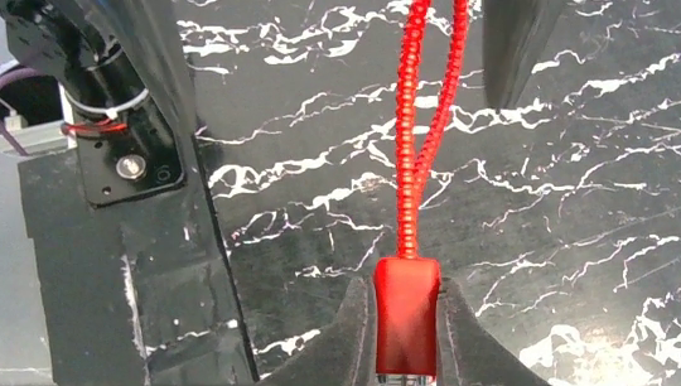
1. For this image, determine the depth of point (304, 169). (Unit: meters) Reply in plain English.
The camera sees point (304, 169) at a depth of 0.431 meters.
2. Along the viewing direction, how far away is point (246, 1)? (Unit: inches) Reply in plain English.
The distance between the lens and point (246, 1) is 20.1 inches.
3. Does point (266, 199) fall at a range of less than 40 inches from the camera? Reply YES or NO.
YES
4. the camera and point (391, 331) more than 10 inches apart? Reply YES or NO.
NO
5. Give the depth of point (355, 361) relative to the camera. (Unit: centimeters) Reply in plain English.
Seen from the camera, point (355, 361) lies at a depth of 8.9 centimeters.
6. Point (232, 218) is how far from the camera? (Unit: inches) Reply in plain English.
Relative to the camera, point (232, 218) sits at a depth of 16.3 inches.
